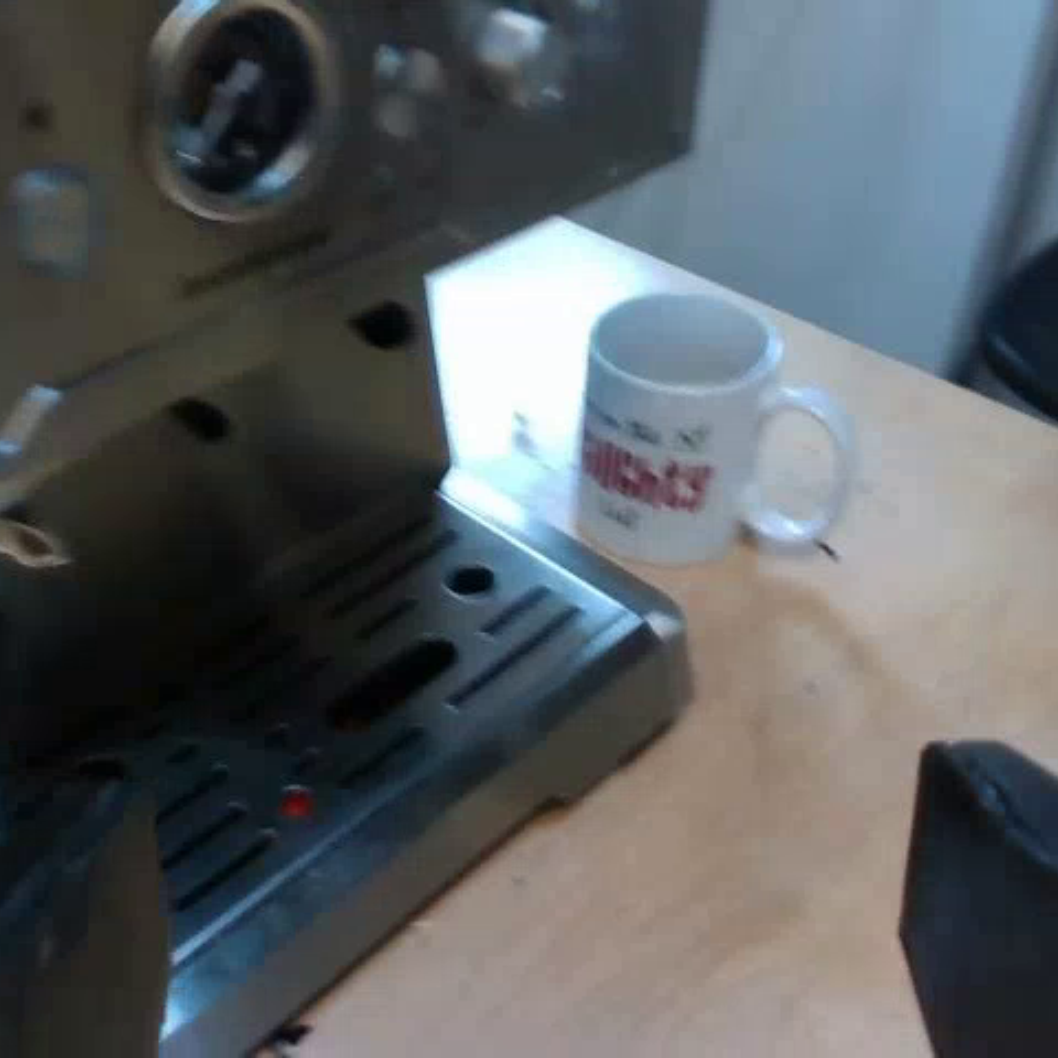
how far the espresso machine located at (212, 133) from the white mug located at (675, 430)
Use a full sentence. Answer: As the crow flies, the espresso machine to the white mug is 30 centimetres.
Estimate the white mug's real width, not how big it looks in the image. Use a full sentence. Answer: From the image, the width of the white mug is estimated at 11 centimetres.
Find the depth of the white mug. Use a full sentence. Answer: From the viewpoint of this photo, the white mug is 53 centimetres away.
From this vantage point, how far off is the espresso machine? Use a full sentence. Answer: The camera's distance to the espresso machine comes out to 26 centimetres.
